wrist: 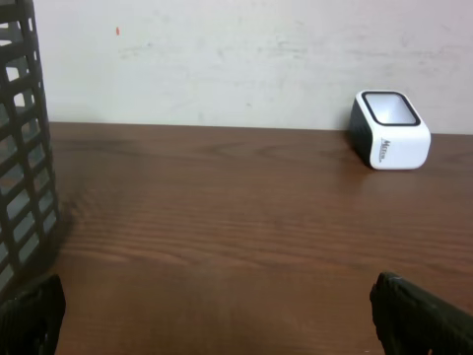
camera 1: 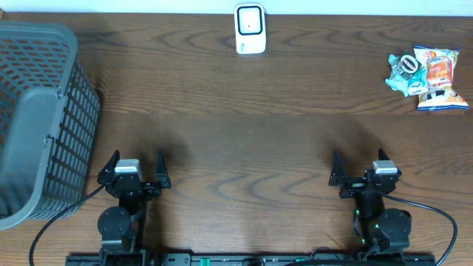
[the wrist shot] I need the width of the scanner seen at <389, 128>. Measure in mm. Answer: Close to 129 mm.
